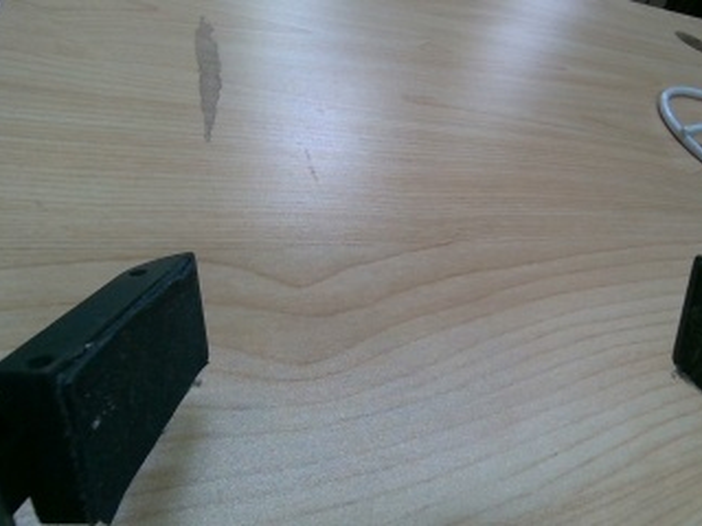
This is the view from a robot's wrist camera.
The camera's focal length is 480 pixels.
(1) How far back from the lens is point (143, 235)?
Solution: I'd say 5.6 inches.
(2) Please compute the straight-line distance between point (55, 33) and point (143, 235).
Solution: ~4.4 inches
(3) farther from camera: point (55, 33) or point (123, 340)?
Solution: Farther: point (55, 33)
(4) Along the viewing direction, how far away is point (213, 502)?
Solution: Its depth is about 4.0 inches.
